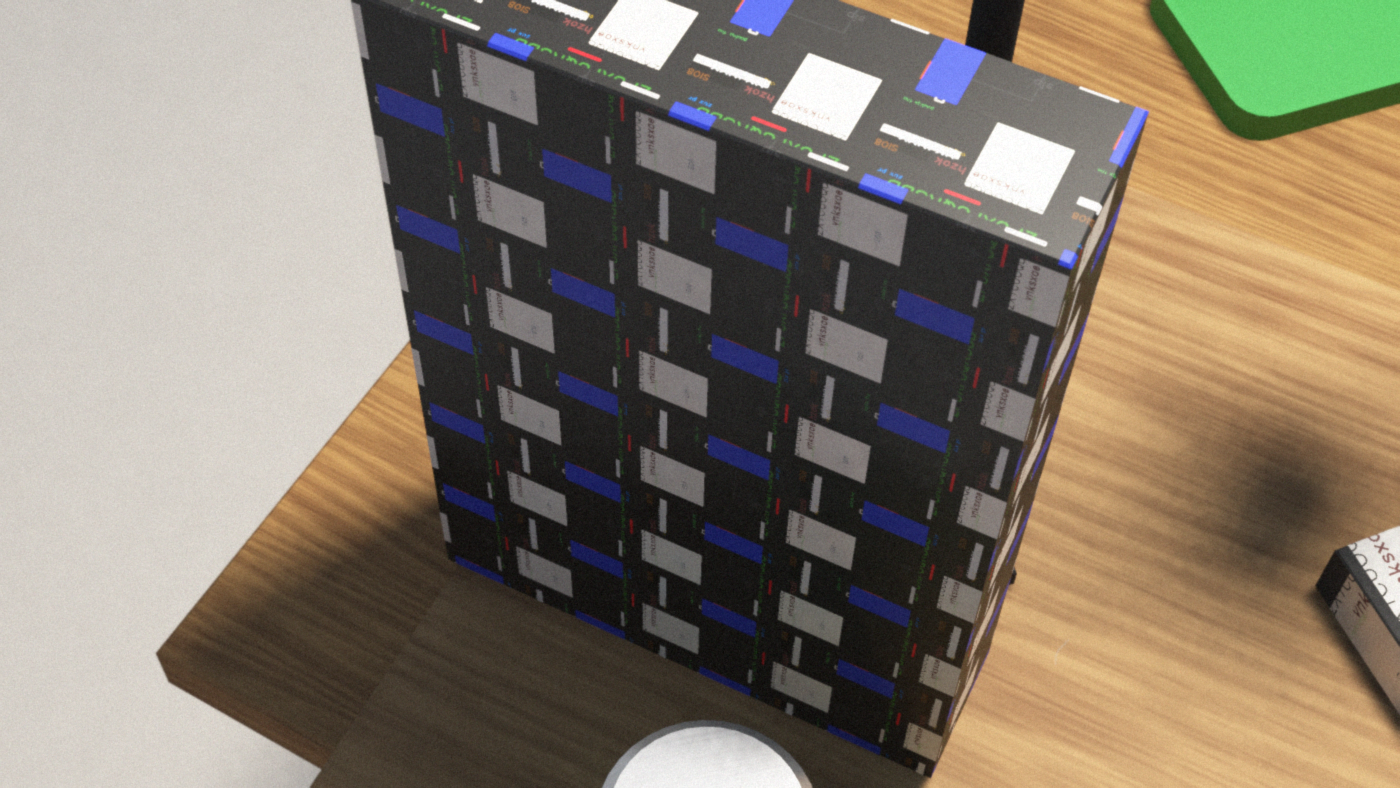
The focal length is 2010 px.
Operator: depth of the box @ (744, 325)
(Unit: centimetres)
Robot: 55.5 cm.
Operator: What is the distance between the spot at (909, 285) and the spot at (377, 464), measured point to point, in centimetres?
Robot: 34.2 cm.
Operator: Is the spot at (377, 464) located more distant from the camera compared to the spot at (909, 285)?
Robot: Yes.
Operator: the depth at the spot at (705, 50), in centimetres?
Robot: 51.2 cm.
Operator: If you measured from the camera, would the spot at (329, 412) or the spot at (1203, 375) be closer?
Robot: The spot at (1203, 375).
Operator: Tell me how far it is between the box @ (744, 325) and the spot at (864, 706). (Unit: centimetres)
Robot: 19.8 cm.
